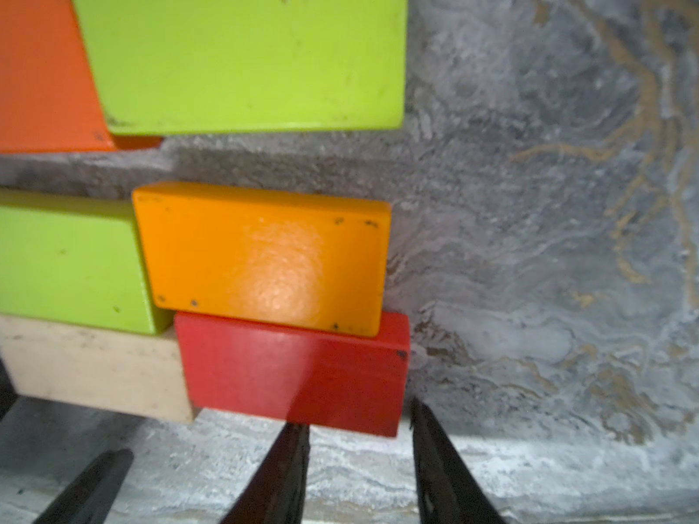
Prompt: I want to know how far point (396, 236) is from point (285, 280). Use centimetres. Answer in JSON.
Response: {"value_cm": 3.0}

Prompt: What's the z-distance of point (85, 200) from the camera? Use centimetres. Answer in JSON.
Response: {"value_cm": 8.0}

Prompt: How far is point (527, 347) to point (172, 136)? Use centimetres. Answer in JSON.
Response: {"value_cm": 10.9}

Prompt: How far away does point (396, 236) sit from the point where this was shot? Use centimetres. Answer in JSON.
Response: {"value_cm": 7.6}

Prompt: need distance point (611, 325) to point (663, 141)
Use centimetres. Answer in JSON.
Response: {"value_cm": 4.3}

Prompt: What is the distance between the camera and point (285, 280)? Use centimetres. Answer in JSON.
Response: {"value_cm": 6.7}

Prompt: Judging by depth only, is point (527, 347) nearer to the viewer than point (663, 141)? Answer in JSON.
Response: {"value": false}

